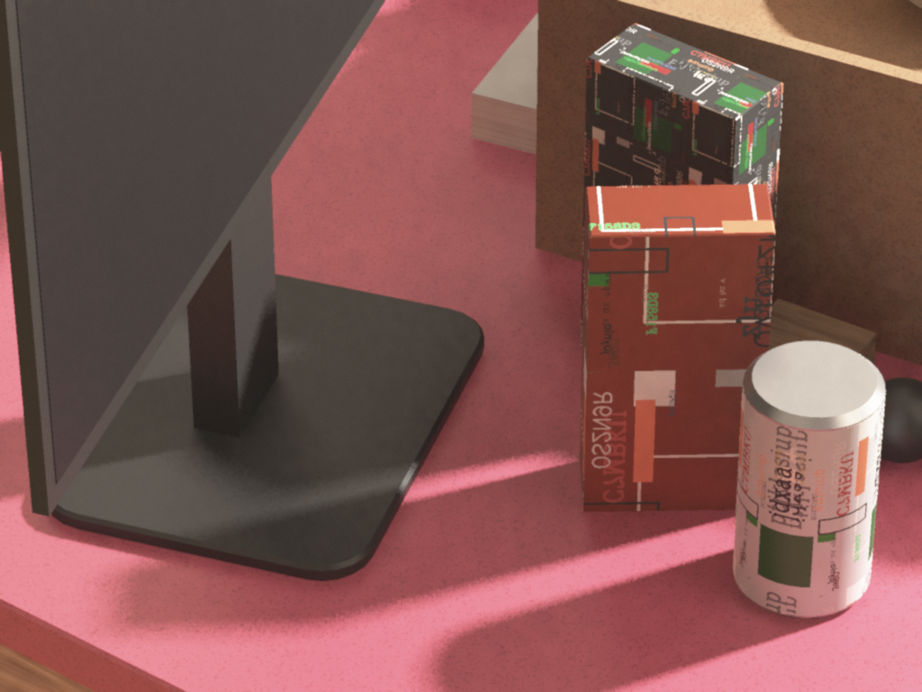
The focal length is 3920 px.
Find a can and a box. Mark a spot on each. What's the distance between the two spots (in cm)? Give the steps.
Can: pixel (808, 478), depth: about 181.1 cm
Box: pixel (670, 341), depth: about 186.7 cm
Difference across the image: about 8.8 cm
Depth difference = 186.7 - 181.1 = 5.6 cm
Straight-line distance = sqrt(difference across the image^2 + depth difference^2) = sqrt(8.8^2 + 5.6^2) = 10.4 cm
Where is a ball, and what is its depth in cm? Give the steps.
Pixel: (902, 421)
Opposite edges: (901, 377), (901, 462)
Size in the image = 462 - 377 = 85 px
Real size: about 4.2 cm
Distance = focal length * real size / size in the image = 3920 * 4.2 / 85 = 193.7 cm
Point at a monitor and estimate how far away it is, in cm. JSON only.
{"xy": [167, 215], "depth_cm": 176.4}
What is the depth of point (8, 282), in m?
2.08
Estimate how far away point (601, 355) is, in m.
1.87
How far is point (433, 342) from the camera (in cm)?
202.4
